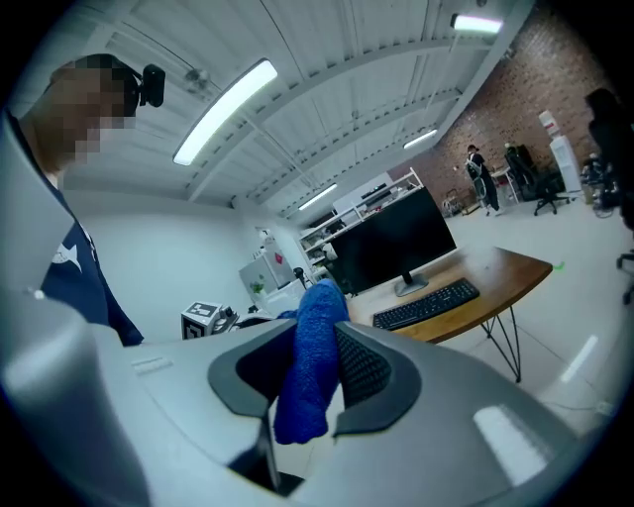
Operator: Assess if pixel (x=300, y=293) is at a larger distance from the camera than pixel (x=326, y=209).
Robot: No.
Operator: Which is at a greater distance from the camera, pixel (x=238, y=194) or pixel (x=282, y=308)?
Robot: pixel (x=238, y=194)
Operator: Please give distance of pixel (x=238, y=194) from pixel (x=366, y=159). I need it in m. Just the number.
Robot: 3.53
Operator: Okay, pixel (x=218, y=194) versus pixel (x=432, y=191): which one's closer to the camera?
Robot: pixel (x=218, y=194)
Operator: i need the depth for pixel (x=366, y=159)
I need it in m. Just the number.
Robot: 3.84
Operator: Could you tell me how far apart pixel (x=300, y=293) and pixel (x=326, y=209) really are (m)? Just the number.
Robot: 3.61
